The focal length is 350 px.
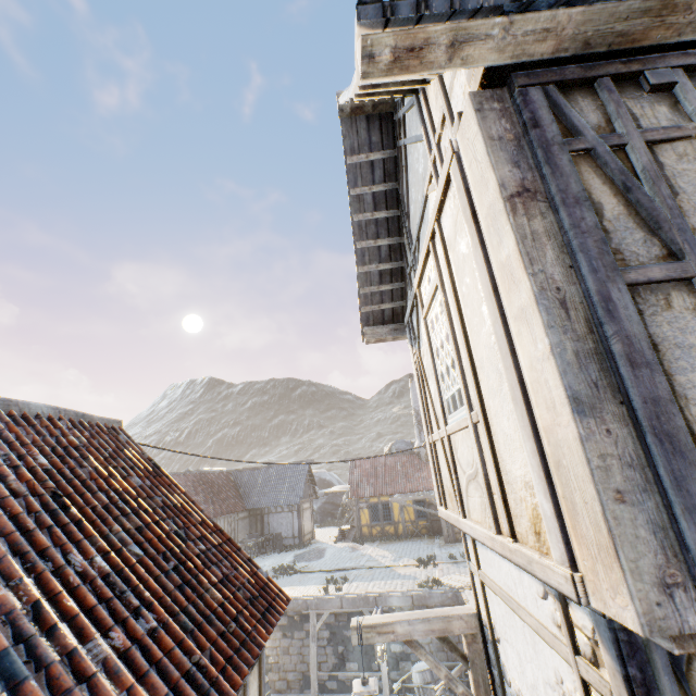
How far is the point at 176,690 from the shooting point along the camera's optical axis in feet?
8.95

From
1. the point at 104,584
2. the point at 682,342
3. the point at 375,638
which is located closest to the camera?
the point at 682,342

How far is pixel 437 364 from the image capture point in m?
4.09

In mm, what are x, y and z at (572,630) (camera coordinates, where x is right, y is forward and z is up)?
(1403, 2174, -1763)

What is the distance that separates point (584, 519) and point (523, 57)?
2.59 metres

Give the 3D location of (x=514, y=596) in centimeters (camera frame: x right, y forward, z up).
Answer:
(148, 308, -220)

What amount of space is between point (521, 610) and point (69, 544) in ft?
13.1

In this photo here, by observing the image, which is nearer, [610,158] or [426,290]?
[610,158]

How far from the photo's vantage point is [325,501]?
1505 inches

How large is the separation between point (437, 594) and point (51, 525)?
46.7ft

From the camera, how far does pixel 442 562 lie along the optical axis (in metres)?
17.3

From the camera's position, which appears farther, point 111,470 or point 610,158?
point 111,470

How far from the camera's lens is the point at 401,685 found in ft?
35.9

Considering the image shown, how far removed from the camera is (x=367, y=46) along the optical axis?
6.41 ft

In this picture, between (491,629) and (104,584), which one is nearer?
(104,584)

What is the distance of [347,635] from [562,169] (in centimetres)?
1701

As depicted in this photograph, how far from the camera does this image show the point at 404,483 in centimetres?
2595

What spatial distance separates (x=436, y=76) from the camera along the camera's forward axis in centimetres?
315

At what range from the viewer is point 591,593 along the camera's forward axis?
5.34 feet

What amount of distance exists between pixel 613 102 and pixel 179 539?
20.0 feet

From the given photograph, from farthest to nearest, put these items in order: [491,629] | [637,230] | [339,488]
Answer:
[339,488]
[491,629]
[637,230]

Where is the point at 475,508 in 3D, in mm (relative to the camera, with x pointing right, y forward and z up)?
(1200, 3268, -1506)

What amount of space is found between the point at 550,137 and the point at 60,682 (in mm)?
4502
